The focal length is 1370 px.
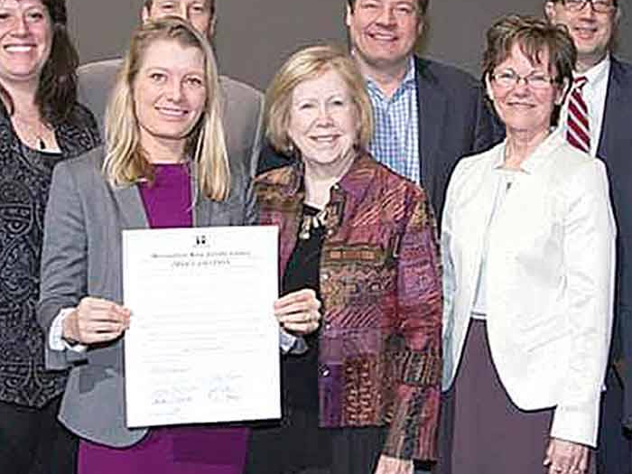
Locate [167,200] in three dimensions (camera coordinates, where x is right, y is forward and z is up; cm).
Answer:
(-29, 263, 7)

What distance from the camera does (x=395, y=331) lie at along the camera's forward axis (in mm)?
2719

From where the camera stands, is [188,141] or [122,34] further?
[122,34]

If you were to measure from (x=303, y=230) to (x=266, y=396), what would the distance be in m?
0.34

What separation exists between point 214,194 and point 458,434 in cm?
77

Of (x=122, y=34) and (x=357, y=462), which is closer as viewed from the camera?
(x=357, y=462)

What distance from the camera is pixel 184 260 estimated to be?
2.51 m

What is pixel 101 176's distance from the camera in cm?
259

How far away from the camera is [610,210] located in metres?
2.89

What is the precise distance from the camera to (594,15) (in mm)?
3654

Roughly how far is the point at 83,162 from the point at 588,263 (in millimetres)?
1036

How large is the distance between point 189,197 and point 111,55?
14.2 feet

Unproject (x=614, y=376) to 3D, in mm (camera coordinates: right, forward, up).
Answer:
(691, 3214, -324)

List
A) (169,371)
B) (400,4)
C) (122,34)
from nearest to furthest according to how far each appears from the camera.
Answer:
(169,371), (400,4), (122,34)

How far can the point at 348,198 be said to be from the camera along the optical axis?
2690 millimetres

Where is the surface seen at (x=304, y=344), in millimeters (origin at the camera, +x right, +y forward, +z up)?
(-22, 2670, -209)

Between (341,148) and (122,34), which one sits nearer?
(341,148)

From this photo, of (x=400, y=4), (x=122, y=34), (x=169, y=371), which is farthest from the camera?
(x=122, y=34)

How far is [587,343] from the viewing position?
280 cm

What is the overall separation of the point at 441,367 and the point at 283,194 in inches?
18.3

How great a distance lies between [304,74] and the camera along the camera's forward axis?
8.90 feet

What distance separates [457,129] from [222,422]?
1057 millimetres

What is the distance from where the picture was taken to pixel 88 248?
2572 mm
